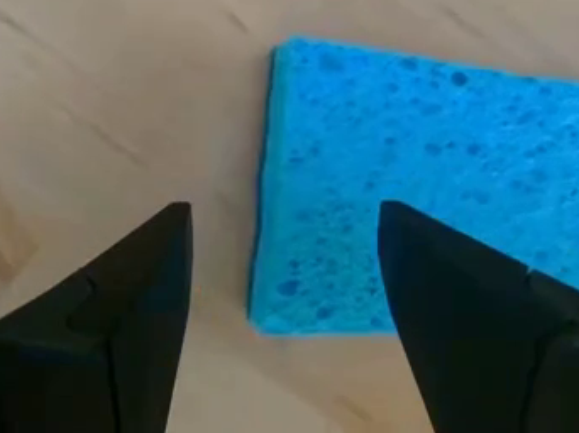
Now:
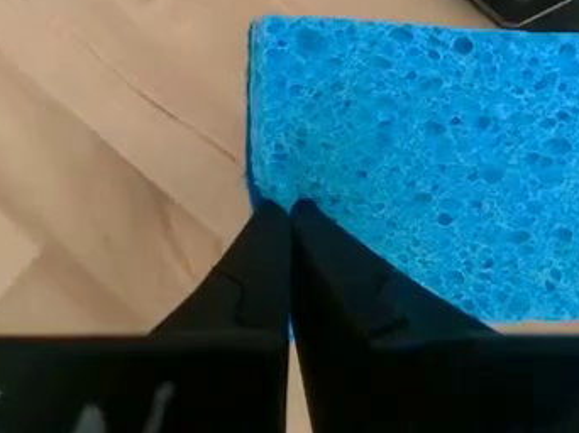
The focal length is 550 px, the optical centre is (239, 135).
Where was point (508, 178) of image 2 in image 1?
moved
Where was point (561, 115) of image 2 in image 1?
moved
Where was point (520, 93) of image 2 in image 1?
moved
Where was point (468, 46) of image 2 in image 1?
moved
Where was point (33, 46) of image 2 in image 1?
out of view
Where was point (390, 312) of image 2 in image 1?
on the gripper
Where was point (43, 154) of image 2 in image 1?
out of view
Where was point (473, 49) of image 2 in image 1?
moved
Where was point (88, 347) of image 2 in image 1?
on the gripper
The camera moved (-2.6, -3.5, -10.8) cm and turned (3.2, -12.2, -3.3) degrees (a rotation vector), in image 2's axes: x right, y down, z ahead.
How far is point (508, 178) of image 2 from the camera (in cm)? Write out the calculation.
Match in image 1: it moved, so can't triangulate
Estimated depth ≈ 11.6 cm
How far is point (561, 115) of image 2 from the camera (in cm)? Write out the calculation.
Match in image 1: it moved, so can't triangulate
Estimated depth ≈ 11.6 cm
